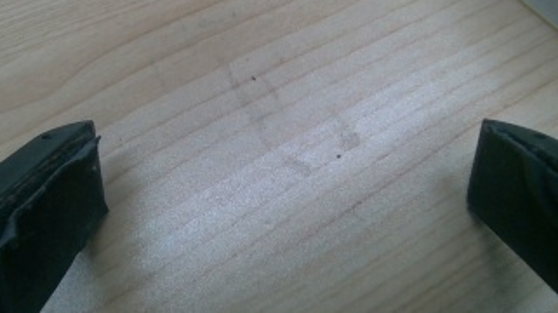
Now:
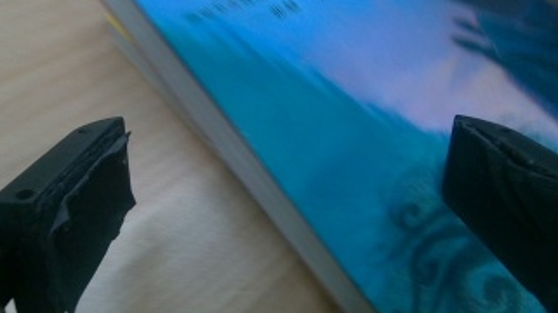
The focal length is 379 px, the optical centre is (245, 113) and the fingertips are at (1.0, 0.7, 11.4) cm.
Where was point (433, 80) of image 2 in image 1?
out of view
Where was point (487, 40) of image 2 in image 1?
out of view
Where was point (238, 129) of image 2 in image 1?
out of view
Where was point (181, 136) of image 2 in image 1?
[545, 33]
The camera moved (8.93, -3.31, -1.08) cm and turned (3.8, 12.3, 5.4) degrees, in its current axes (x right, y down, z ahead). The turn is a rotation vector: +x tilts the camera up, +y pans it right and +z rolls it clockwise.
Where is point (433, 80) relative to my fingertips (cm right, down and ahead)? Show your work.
In image 1: out of view, so can't triangulate
Depth by eye: about 13.1 cm
Right of the camera = (x - centre x) * depth / focal length = (433 - 245) * 13.1 / 379 = 6.5 cm
Down from the camera = (y - centre y) * depth / focal length = (80 - 113) * 13.1 / 379 = -1.1 cm
From the fingertips = (right, down, depth) - fingertips = (6.5, -1.1, 13.1) - (1.0, 0.7, 11.4) = (5.5, -1.8, 1.7) cm
If I closed now, would that point be between the fingertips? no
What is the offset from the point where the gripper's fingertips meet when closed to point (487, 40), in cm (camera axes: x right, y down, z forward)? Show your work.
In image 1: out of view, so can't triangulate
Depth by eye: about 14.6 cm
Right of the camera = (x - centre x) * depth / focal length = (487 - 245) * 14.6 / 379 = 9.3 cm
Down from the camera = (y - centre y) * depth / focal length = (40 - 113) * 14.6 / 379 = -2.8 cm
From the fingertips = (right, down, depth) - fingertips = (9.3, -2.8, 14.6) - (1.0, 0.7, 11.4) = (8.3, -3.5, 3.2) cm
If I closed now, would that point be between the fingertips? no
